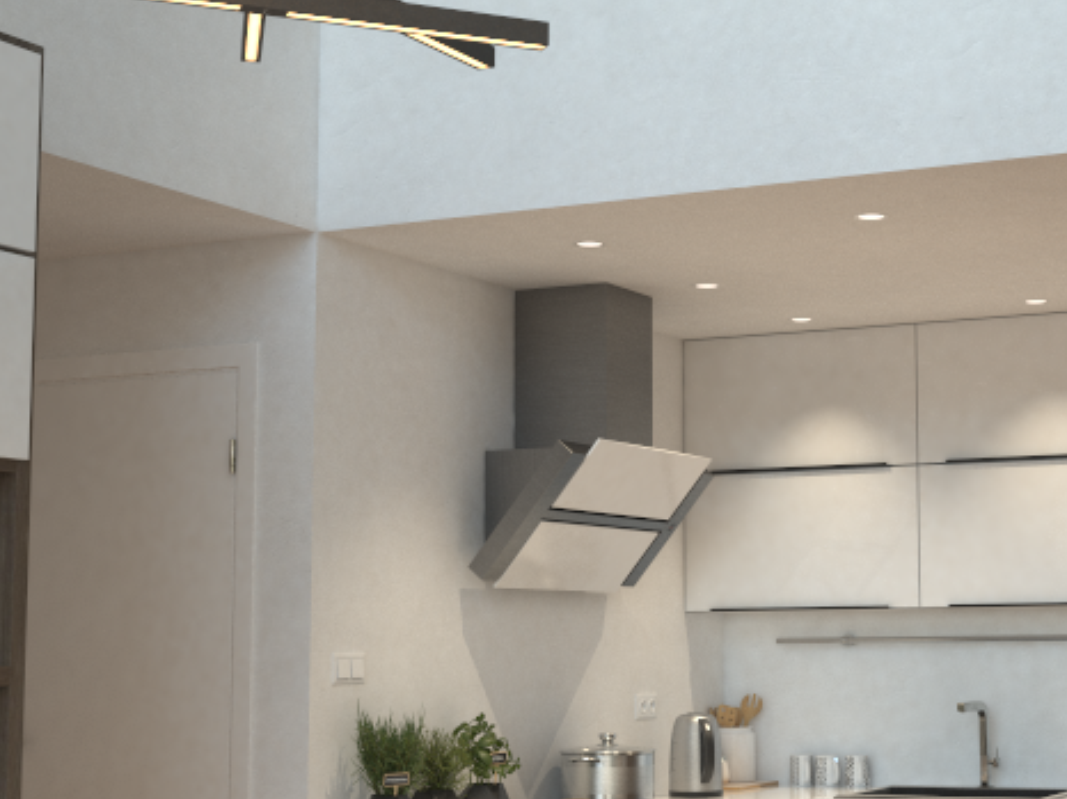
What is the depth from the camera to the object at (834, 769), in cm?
701.0
